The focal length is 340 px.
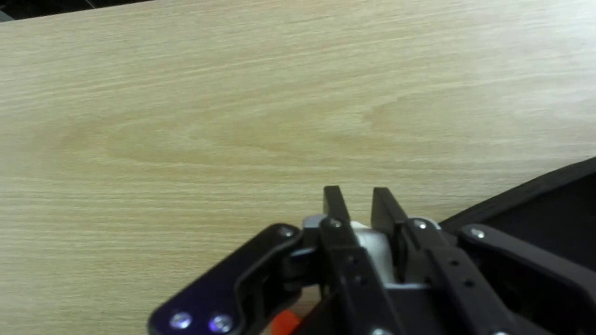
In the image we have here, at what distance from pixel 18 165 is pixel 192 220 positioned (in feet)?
0.590

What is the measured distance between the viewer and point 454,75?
267mm

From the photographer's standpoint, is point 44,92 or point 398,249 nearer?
point 398,249

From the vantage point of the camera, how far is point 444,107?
0.264m

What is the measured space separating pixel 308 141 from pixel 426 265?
0.602ft

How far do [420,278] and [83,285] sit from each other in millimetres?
287

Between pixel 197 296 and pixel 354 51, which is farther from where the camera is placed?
pixel 354 51

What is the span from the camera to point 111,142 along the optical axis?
30.4 centimetres

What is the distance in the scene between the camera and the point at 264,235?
0.392 feet

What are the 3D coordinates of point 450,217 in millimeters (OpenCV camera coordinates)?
(112, 35, 250)

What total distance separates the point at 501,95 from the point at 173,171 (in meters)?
0.268

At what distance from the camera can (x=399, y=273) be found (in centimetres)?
13.4

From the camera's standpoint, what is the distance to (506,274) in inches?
4.36

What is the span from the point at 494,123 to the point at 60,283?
1.222 feet

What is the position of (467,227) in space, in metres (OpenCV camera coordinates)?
(0.062, 0.022, 0.126)

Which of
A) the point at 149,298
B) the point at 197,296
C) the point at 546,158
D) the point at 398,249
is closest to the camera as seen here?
the point at 197,296

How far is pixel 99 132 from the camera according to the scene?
30.7 cm

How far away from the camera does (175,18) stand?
316 mm

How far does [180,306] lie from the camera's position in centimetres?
8.6

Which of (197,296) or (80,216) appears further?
(80,216)

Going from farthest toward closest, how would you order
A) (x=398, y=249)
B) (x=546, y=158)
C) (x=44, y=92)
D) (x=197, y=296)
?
(x=44, y=92), (x=546, y=158), (x=398, y=249), (x=197, y=296)

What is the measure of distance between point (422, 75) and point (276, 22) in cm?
13.2

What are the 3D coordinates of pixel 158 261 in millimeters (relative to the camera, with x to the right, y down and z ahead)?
(-114, 75, 279)
